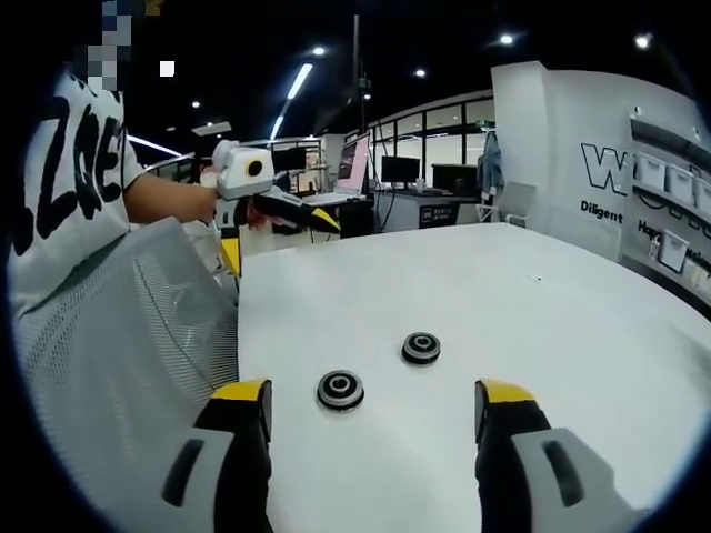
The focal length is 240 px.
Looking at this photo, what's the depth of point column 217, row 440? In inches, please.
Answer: 2.8 in
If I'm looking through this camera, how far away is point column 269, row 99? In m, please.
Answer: 3.069 m
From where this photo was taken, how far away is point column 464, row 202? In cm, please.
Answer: 230.1 cm
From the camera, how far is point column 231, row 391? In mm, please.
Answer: 119 mm
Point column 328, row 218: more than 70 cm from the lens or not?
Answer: no
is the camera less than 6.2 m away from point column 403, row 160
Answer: yes
